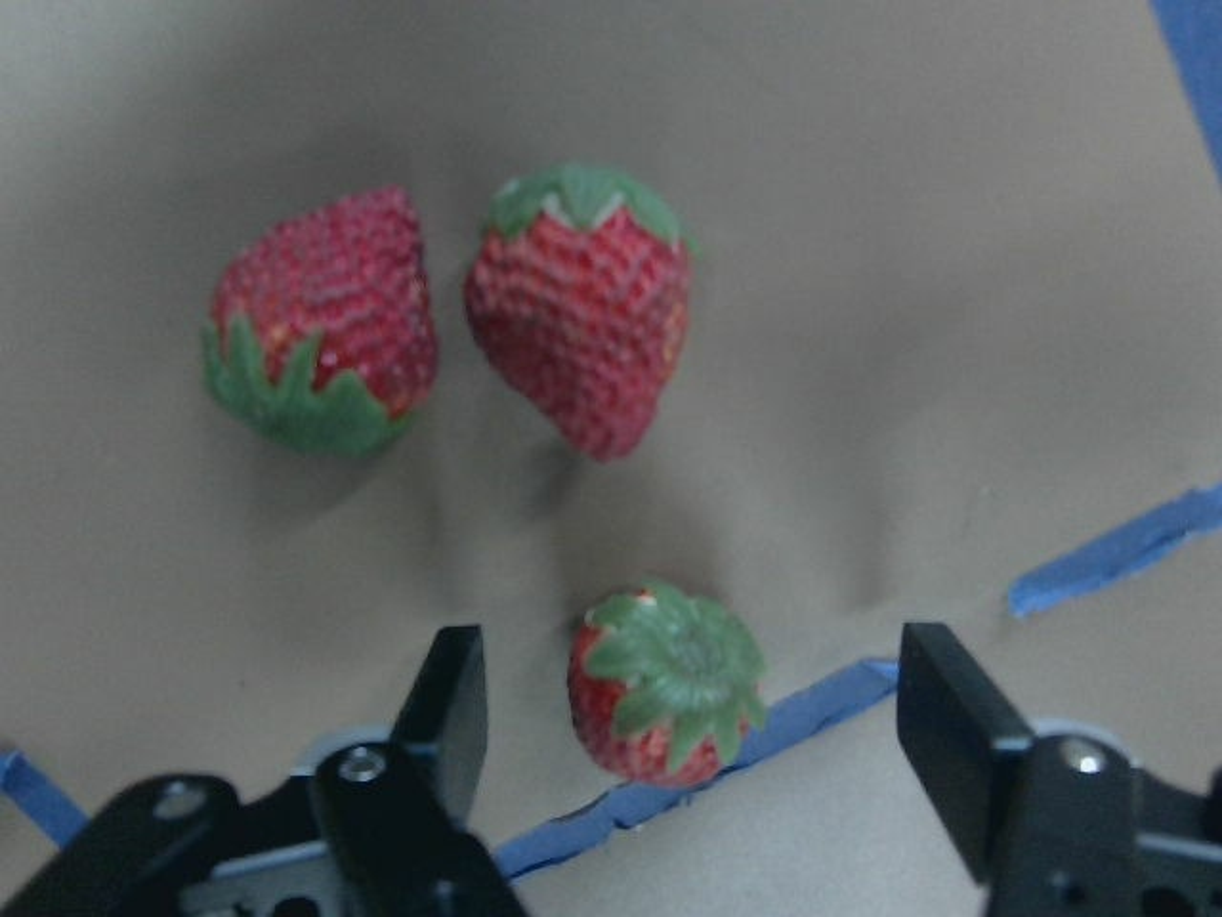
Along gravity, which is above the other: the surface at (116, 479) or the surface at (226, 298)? the surface at (226, 298)
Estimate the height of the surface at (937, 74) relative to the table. roughly 0.0 centimeters
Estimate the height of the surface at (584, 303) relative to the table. roughly 2.9 centimeters
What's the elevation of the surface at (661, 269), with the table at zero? roughly 2.5 centimeters
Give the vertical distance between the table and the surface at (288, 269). roughly 2.1 centimeters
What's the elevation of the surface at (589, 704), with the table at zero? roughly 2.4 centimeters
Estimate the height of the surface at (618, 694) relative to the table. roughly 2.6 centimeters
